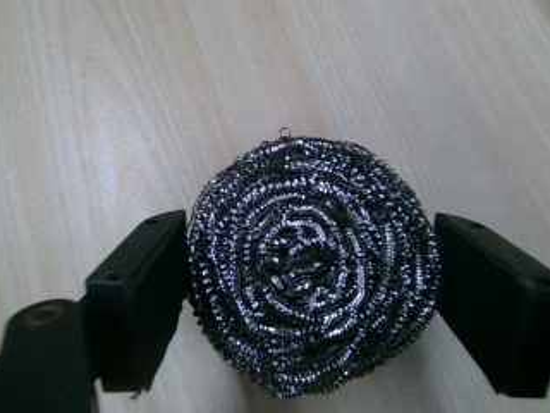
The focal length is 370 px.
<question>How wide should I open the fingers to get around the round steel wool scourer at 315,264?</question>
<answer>About 53mm</answer>
